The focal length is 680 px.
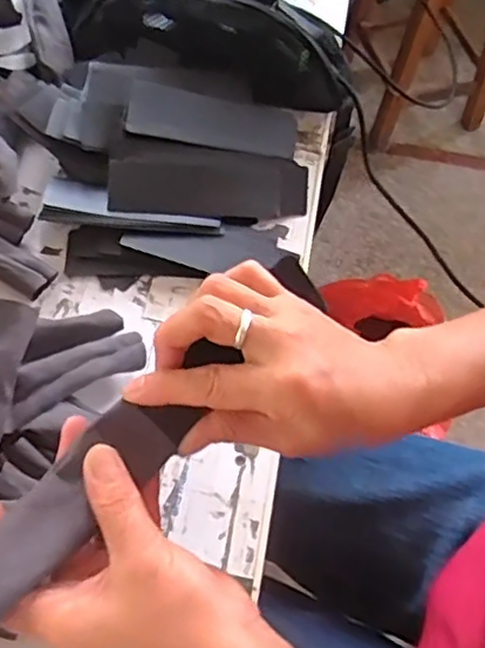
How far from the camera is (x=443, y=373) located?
374 millimetres

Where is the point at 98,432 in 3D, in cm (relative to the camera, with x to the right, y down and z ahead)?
(-7.3, 5.4, 35.6)

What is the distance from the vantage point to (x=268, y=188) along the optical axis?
0.605 metres

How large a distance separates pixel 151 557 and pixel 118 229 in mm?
325

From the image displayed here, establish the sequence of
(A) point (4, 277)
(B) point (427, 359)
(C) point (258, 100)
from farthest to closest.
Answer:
(C) point (258, 100)
(A) point (4, 277)
(B) point (427, 359)

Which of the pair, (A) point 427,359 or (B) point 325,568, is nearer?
(A) point 427,359

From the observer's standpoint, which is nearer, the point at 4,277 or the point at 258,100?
the point at 4,277

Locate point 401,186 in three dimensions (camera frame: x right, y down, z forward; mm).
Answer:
(378, -329, 1582)

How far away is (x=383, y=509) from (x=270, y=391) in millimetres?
293

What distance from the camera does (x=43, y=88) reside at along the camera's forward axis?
23.66 inches

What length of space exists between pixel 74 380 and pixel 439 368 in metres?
0.258

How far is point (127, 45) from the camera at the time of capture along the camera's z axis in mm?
641

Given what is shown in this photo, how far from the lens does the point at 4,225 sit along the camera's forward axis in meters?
0.573

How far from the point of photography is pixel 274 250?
1.948ft

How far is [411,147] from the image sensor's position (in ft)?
5.369

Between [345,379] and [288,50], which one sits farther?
[288,50]

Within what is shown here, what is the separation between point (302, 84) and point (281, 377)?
398 mm

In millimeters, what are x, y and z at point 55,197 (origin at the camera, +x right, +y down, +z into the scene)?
(-158, -108, 564)

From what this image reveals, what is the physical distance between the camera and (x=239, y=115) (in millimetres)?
605

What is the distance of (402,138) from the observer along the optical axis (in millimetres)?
1650

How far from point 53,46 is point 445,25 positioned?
1.208 m

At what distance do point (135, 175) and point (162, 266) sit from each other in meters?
0.085

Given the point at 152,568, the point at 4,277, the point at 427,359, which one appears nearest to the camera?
the point at 152,568
